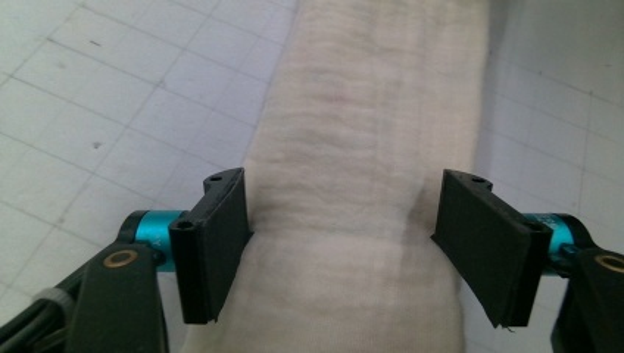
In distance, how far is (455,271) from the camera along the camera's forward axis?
0.297 ft

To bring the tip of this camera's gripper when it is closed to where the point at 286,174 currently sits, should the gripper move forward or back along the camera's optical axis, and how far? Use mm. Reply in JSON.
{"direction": "back", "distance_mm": 19}

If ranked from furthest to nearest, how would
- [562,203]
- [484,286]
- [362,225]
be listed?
1. [562,203]
2. [362,225]
3. [484,286]

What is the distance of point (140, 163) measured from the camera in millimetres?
111

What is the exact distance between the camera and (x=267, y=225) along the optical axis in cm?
9.1

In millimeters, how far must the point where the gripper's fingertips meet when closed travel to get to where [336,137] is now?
24

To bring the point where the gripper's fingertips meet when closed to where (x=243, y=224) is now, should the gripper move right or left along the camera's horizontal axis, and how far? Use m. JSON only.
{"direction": "left", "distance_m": 0.028}

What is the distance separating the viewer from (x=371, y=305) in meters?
0.084

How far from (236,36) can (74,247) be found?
0.323 ft

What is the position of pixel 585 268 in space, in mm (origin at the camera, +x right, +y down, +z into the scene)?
(50, 17, 58)

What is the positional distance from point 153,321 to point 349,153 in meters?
0.068

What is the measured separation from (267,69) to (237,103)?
20 mm

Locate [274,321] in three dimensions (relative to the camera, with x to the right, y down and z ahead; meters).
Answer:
(-0.010, 0.037, 0.080)

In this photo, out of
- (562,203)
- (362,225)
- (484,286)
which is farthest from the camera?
(562,203)

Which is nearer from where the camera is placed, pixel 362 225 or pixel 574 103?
pixel 362 225

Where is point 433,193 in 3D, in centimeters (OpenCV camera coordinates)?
(3.8, 0.5, 9.9)

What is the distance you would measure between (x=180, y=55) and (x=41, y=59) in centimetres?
5.1

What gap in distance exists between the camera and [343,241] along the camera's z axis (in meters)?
0.089

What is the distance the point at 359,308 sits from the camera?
0.272 ft

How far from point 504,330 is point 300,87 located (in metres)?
0.111

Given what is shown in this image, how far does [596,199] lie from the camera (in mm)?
126

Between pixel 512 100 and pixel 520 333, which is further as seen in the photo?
pixel 512 100

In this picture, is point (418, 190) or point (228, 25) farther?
point (228, 25)

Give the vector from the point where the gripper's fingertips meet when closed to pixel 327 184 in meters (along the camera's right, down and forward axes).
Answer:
(-0.005, -0.005, -0.019)

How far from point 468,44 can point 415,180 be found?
0.267 ft

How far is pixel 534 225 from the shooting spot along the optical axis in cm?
6.3

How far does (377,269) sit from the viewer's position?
3.43 inches
